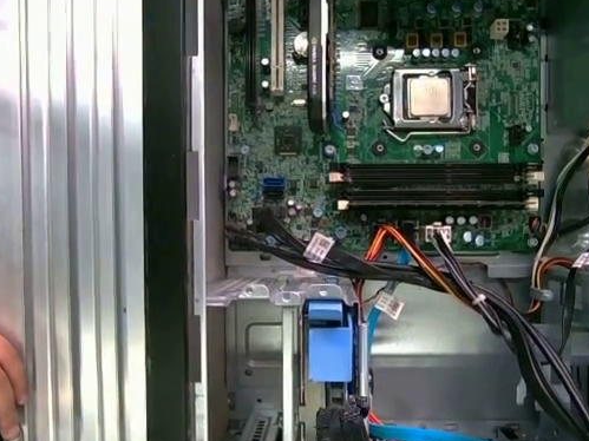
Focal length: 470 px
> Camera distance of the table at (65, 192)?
16 inches
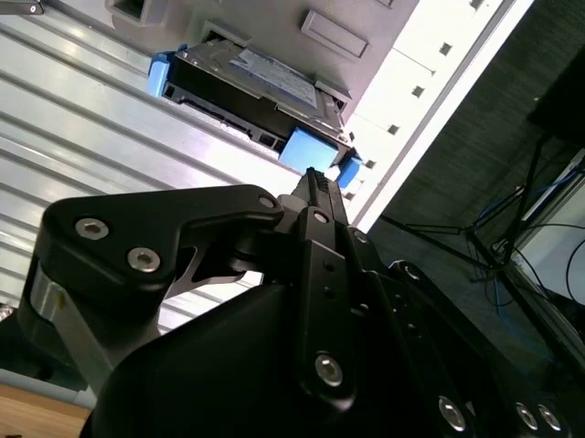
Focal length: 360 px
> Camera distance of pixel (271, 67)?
10 inches
